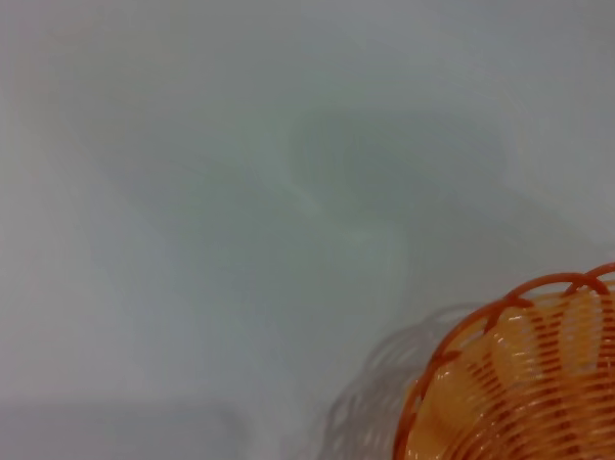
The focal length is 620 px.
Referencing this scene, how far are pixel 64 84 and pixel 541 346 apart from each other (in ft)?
0.75

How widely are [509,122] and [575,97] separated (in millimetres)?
45

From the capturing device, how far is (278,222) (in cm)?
26.5

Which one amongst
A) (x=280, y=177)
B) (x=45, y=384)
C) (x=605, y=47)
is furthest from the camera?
(x=605, y=47)

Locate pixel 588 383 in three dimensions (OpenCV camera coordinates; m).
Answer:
(0.104, 0.057, 0.235)

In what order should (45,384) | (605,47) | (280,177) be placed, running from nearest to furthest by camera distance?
1. (45,384)
2. (280,177)
3. (605,47)

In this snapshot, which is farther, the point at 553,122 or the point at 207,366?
the point at 553,122

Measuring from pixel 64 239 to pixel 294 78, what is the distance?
132mm

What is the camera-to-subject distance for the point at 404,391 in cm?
24.0

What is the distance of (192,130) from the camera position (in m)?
0.28

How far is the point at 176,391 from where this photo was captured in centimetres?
22.5

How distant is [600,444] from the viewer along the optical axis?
0.743 feet

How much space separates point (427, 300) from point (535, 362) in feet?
0.16

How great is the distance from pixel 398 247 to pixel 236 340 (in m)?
0.08

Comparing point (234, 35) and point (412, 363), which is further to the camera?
point (234, 35)

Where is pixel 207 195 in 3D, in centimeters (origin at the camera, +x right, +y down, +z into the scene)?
(-4.3, -1.5, 26.6)

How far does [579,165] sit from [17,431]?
0.27m

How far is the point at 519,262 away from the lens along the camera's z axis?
10.84 inches

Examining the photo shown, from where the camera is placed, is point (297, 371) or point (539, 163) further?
point (539, 163)

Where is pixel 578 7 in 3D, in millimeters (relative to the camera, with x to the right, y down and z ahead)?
(154, -127, 364)

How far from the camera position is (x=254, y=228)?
262 mm

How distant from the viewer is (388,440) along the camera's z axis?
23.0cm

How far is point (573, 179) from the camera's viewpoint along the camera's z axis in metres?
0.30
